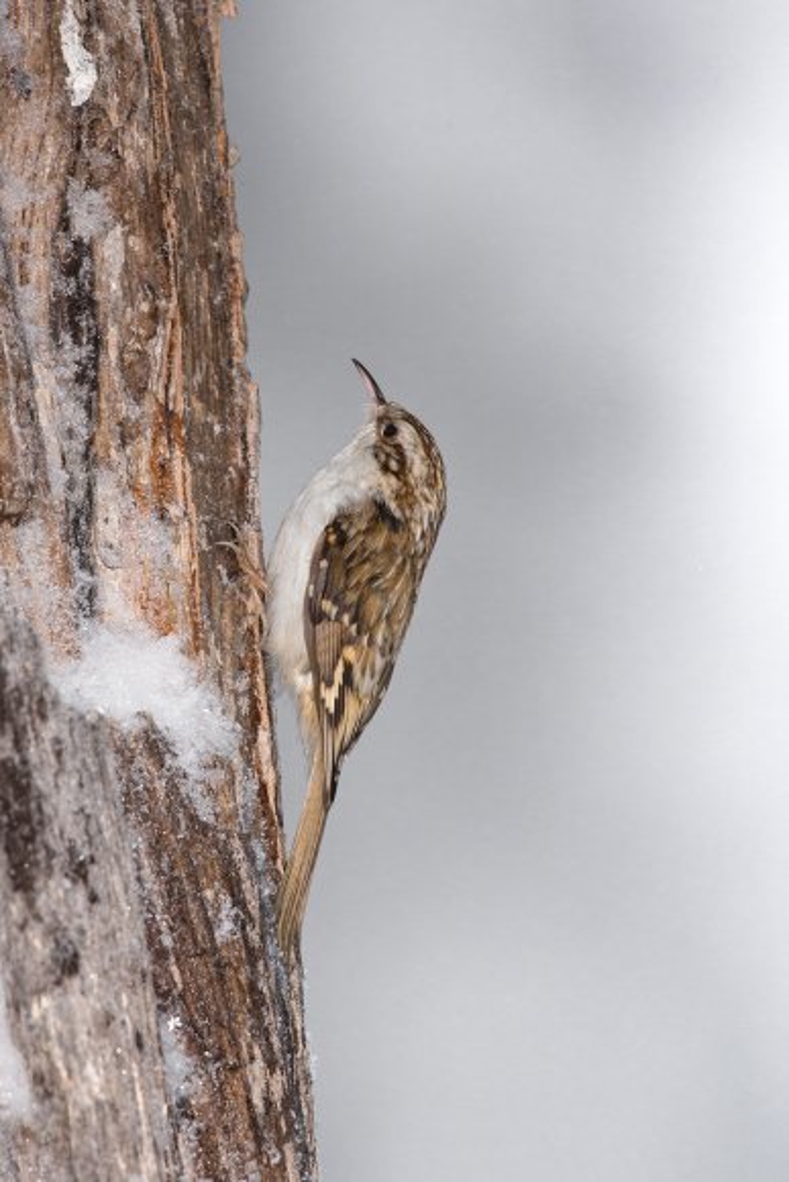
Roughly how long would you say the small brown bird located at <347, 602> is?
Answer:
Along its longest axis, the small brown bird located at <347, 602> measures 11.3cm.
